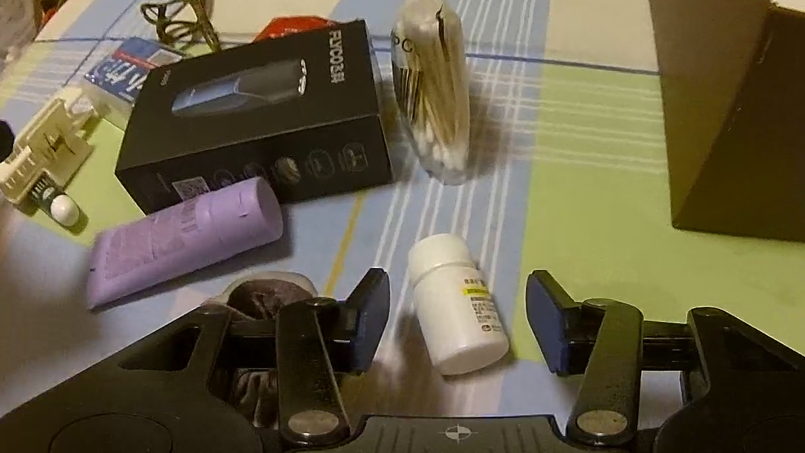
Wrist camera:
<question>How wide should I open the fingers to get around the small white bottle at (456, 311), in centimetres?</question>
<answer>My estimate is 2.7 centimetres.</answer>
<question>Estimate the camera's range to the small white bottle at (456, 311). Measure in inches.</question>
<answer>6.3 inches, roughly.</answer>
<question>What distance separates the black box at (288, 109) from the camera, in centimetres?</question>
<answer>Estimated at 20.3 centimetres.</answer>
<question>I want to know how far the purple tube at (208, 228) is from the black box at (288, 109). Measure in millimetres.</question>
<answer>Roughly 62 millimetres in a straight line.</answer>
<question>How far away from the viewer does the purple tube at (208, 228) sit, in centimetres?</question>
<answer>The camera is 18.6 centimetres from the purple tube at (208, 228).</answer>
